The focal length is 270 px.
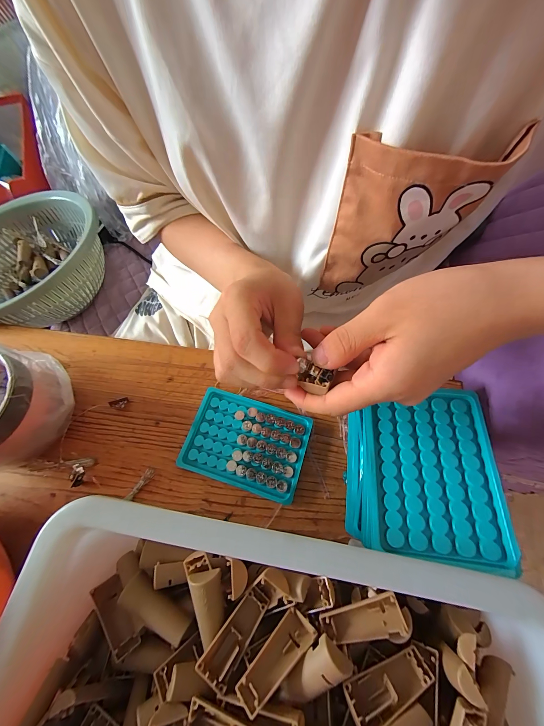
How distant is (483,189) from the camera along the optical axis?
0.15 metres

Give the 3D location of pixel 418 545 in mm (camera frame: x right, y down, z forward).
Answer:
(103, 129, 188)

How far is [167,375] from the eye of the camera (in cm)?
34.8

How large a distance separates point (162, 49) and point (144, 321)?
0.29 meters

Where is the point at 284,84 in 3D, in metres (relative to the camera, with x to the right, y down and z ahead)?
(0.007, -0.152, 0.146)

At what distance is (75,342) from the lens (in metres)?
0.37

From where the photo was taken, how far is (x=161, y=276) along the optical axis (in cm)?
40.3

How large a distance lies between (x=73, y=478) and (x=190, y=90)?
36.1 cm

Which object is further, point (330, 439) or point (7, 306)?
point (7, 306)

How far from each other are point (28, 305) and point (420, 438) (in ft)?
1.72

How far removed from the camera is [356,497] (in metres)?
0.25

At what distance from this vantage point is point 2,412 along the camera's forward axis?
0.819 ft

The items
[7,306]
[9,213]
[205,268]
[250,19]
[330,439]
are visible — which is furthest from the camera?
[9,213]

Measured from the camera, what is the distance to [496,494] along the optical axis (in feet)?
0.65

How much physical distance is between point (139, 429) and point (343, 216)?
0.31m

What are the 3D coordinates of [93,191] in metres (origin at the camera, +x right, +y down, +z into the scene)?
(-0.324, -0.311, 0.483)

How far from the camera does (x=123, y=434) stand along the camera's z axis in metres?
0.32

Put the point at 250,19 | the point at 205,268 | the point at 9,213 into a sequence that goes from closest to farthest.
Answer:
1. the point at 250,19
2. the point at 205,268
3. the point at 9,213

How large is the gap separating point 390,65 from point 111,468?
0.40 meters

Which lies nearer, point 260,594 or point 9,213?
point 260,594

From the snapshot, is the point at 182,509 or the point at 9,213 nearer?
the point at 182,509

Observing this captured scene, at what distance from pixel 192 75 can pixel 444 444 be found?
1.019 ft

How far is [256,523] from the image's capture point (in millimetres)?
279
